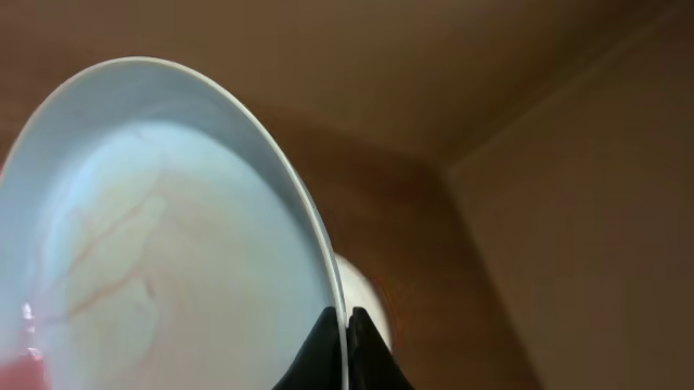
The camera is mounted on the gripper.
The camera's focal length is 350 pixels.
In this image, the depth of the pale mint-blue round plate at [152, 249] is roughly 5.1 inches.
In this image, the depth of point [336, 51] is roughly 20.5 inches.
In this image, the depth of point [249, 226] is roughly 4.5 inches.
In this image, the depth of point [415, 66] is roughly 22.9 inches.
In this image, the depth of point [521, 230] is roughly 28.3 inches.
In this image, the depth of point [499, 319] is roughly 25.6 inches.
